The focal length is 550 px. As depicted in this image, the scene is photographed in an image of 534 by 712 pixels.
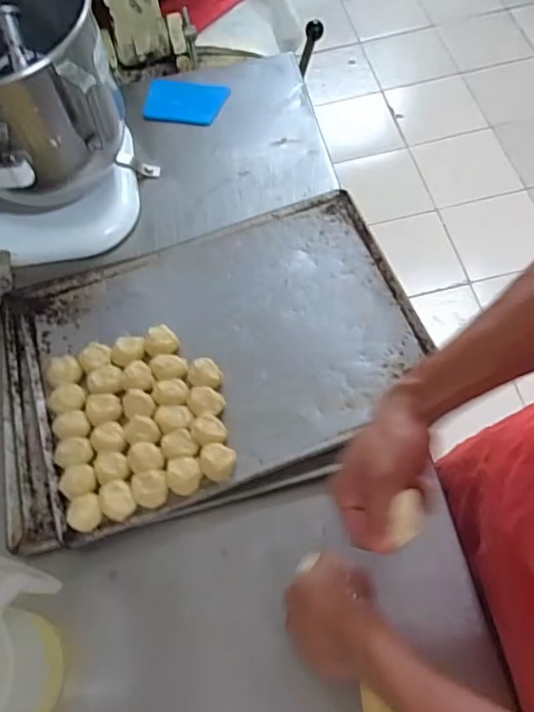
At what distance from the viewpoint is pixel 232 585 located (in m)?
0.555

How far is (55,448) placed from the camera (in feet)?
1.966

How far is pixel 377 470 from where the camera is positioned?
1.300 ft

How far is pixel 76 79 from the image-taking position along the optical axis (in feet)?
1.912

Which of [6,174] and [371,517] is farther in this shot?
[6,174]

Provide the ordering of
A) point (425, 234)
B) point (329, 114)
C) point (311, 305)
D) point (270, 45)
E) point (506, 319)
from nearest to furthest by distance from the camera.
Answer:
point (506, 319) → point (311, 305) → point (270, 45) → point (425, 234) → point (329, 114)

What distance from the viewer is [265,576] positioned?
0.556 metres

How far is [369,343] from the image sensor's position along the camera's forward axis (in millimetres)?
636

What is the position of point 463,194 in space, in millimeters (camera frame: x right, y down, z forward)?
(637, -517, 1794)

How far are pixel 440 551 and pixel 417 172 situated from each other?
61.82 inches

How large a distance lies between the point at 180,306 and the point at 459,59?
1928 millimetres

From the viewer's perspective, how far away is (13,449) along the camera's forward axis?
615 millimetres

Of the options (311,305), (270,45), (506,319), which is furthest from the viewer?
(270,45)

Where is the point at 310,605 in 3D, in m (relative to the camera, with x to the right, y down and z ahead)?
(0.037, 0.211, 0.450)

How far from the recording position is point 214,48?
1032mm

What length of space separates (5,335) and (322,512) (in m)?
0.443

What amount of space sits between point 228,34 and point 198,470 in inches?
35.44

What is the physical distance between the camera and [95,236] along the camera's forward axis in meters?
0.763

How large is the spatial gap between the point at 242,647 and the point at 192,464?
191mm

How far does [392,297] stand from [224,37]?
0.727 meters

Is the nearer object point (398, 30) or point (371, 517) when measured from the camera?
point (371, 517)

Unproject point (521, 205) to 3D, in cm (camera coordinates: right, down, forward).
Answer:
(82.4, -48.3, 178.5)

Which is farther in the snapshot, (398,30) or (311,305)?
(398,30)
